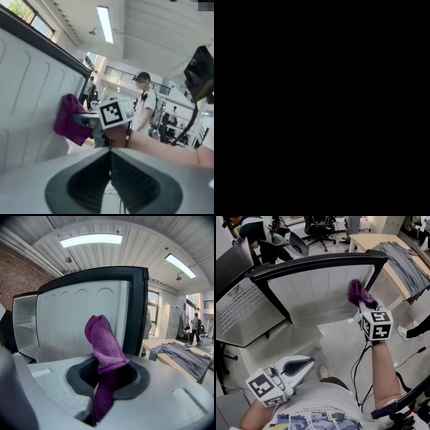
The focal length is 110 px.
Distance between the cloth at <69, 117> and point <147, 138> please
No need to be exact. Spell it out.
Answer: Twenty-four centimetres.
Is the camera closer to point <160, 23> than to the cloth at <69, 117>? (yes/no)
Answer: No.
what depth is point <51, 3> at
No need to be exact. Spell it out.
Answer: One hundred eighty-two centimetres.
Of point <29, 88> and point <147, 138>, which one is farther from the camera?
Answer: Point <147, 138>.
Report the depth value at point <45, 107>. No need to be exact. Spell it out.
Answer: Twenty-eight centimetres.
